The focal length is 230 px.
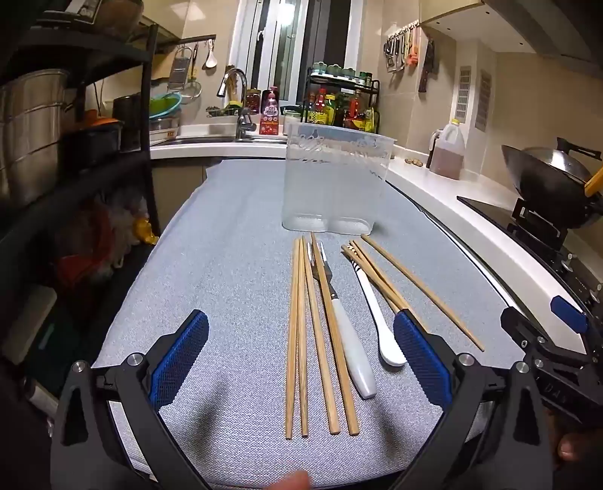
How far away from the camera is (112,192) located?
646 mm

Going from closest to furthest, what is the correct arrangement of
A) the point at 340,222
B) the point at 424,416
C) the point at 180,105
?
the point at 424,416
the point at 340,222
the point at 180,105

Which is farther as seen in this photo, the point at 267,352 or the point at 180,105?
the point at 180,105

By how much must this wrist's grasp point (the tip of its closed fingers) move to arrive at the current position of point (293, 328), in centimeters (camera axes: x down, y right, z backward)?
(3.6, -0.7, -5.6)

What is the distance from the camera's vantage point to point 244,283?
0.228 m

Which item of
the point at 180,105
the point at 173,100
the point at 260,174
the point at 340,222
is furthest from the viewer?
the point at 180,105

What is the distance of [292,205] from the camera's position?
325 millimetres

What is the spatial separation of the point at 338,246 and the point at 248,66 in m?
1.382

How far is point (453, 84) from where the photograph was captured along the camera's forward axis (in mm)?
696

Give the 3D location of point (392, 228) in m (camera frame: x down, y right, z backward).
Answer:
(-0.028, 0.157, -0.381)

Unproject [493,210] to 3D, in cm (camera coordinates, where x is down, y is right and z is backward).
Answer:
(-8.4, 47.0, -42.0)

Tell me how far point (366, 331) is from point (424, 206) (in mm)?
380

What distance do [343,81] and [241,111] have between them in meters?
0.551

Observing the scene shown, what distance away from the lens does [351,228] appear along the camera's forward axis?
0.347 metres

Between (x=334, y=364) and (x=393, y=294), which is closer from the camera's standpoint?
(x=334, y=364)

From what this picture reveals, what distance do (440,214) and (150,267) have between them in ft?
1.627

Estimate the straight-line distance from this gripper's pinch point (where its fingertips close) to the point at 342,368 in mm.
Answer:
65

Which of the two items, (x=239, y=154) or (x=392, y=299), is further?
(x=239, y=154)

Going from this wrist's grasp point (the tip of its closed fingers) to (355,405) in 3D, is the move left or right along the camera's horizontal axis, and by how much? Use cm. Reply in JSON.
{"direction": "right", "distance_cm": 3.7}

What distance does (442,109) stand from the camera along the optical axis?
2.514 feet

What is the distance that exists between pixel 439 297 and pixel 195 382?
262 millimetres

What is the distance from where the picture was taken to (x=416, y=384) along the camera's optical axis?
0.467 feet

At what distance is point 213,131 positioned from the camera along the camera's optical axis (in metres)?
1.146

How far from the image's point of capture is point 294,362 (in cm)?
15.8

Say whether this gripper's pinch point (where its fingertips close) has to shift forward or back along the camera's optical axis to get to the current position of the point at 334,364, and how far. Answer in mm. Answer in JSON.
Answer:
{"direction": "forward", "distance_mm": 29}

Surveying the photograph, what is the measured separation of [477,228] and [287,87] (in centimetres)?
131.3

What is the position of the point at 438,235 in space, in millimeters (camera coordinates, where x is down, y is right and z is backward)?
(-17, 252, -375)
